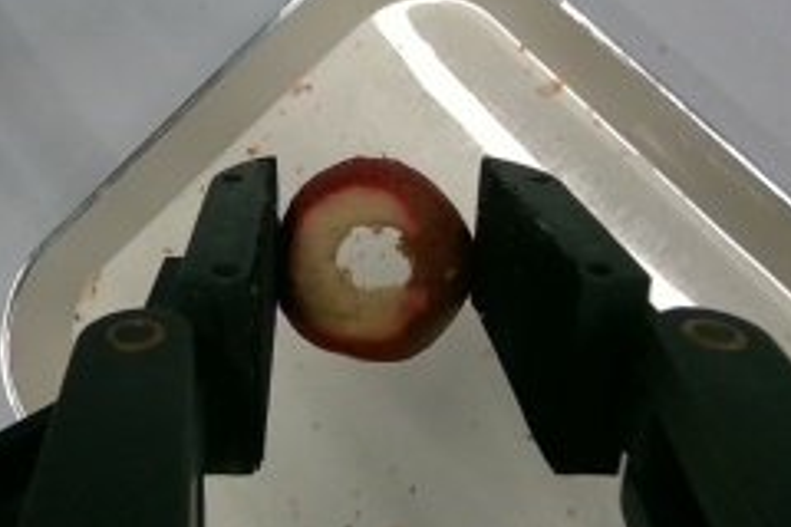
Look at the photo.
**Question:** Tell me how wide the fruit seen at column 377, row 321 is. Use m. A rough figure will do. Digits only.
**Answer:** 0.02

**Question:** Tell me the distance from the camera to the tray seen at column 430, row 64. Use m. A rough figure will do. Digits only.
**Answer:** 0.17

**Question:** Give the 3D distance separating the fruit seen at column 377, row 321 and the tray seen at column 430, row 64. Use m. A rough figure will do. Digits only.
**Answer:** 0.10

